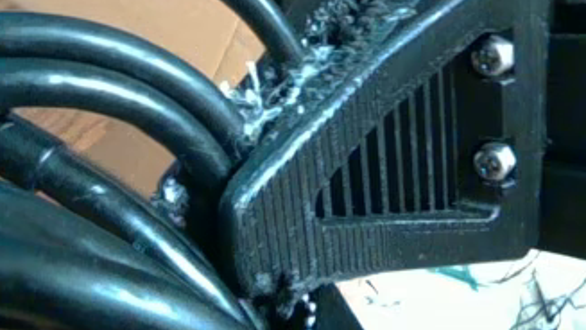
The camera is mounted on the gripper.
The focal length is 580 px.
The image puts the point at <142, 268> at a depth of 70 millimeters.
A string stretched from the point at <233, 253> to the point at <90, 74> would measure 29 millimeters.
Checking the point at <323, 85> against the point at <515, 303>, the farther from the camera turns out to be the point at <515, 303>.
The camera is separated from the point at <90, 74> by 69 millimeters.
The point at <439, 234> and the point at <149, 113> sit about 58 millimeters from each other.
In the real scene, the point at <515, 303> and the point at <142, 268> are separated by 2755 millimeters, point to point.
